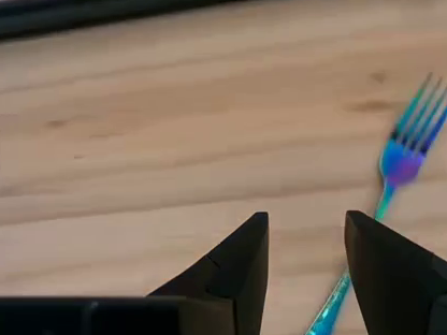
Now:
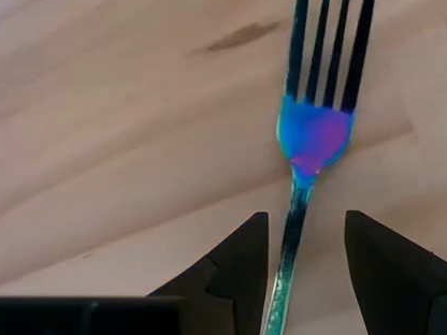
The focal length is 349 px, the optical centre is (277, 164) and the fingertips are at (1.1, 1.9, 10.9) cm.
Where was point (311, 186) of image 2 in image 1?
[392, 193]
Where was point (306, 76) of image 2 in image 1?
[404, 134]
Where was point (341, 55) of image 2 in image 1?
[426, 128]
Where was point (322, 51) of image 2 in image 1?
[417, 125]
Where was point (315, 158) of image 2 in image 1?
[397, 180]
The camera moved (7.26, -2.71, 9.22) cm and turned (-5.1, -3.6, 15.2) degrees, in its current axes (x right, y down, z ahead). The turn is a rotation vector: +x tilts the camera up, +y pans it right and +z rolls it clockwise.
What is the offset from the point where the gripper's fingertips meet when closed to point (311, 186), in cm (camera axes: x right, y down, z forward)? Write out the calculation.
Same point in image 1: (392, 193)
Lens distortion: small
Without the rotation = (392, 193) rotated by (5.1, 3.6, -15.2) degrees = (416, 128)
Disparity in x = 416 - 311 = 105 px
Pixels from centre = 416 - 277 = 139 px
Depth = (focal length * move right - pixels from centre * move ahead) / disparity = (349 * 7.26 - 139 * 9.22) / 105 = (2533.74 - 1281.58) / 105 = 1252.16 / 105 = 11.9 cm
Right of the camera = (x - centre x) * depth / focal length = (311 - 277) * 11.9 / 349 = 1.2 cm
Down from the camera = (y - centre y) * depth / focal length = (186 - 164) * 11.9 / 349 = 0.8 cm
From the fingertips = (right, down, depth) - fingertips = (1.2, 0.8, 11.9) - (1.1, 1.9, 10.9) = (0.1, -1.1, 1.0) cm
If I closed now, would that point be between the fingertips? maybe
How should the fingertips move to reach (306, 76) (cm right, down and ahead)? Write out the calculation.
Same point in image 1: (404, 134)
Lens distortion: small
Without the rotation = (404, 134) rotated by (5.1, 3.6, -15.2) degrees = (414, 65)
Disparity in x = 414 - 306 = 108 px
Pixels from centre = 414 - 277 = 137 px
Depth = (focal length * move right - pixels from centre * move ahead) / disparity = (349 * 7.26 - 137 * 9.22) / 108 = (2533.74 - 1263.14) / 108 = 1270.6 / 108 = 11.8 cm
Right of the camera = (x - centre x) * depth / focal length = (306 - 277) * 11.8 / 349 = 1.0 cm
Down from the camera = (y - centre y) * depth / focal length = (76 - 164) * 11.8 / 349 = -3.0 cm
From the fingertips = (right, down, depth) - fingertips = (1.0, -3.0, 11.8) - (1.1, 1.9, 10.9) = (-0.1, -4.9, 0.9) cm
If I closed now, would that point be between the fingertips? no
